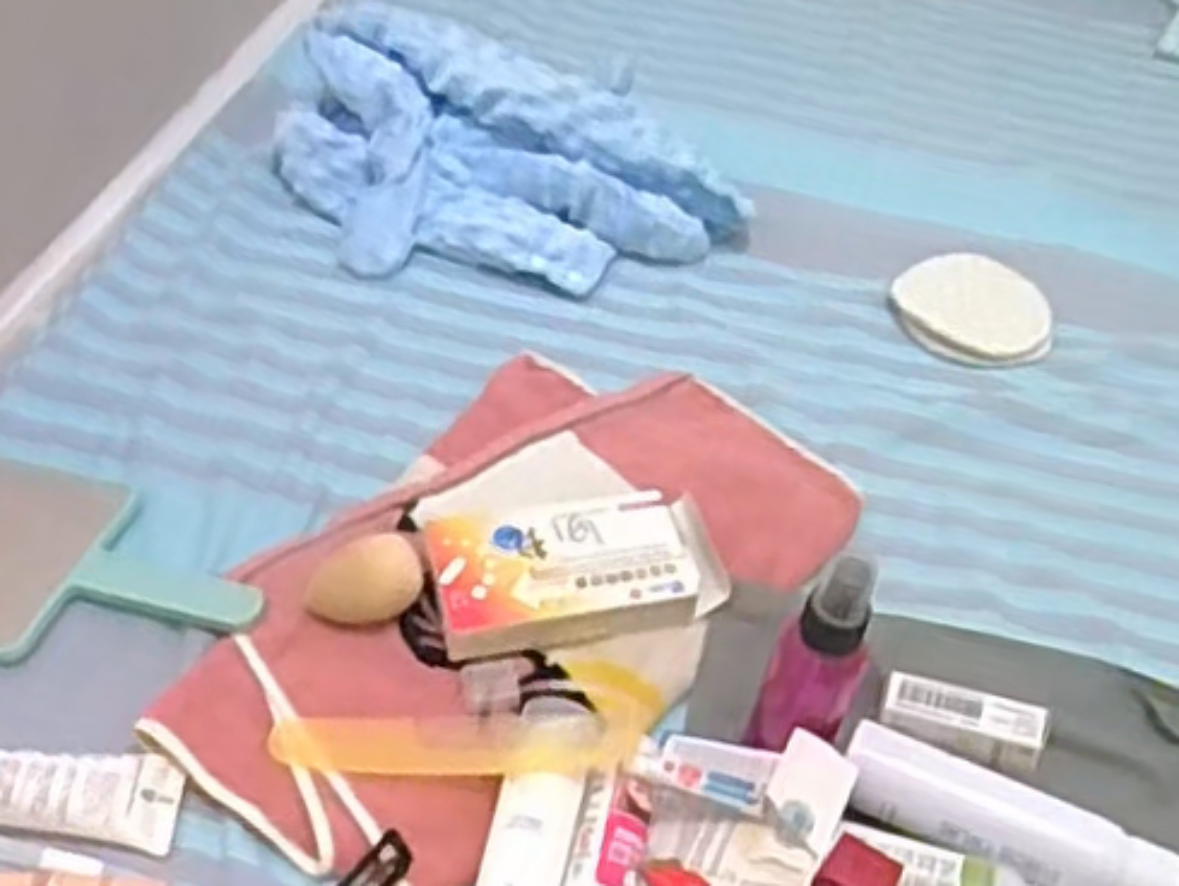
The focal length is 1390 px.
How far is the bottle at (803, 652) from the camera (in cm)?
59.7
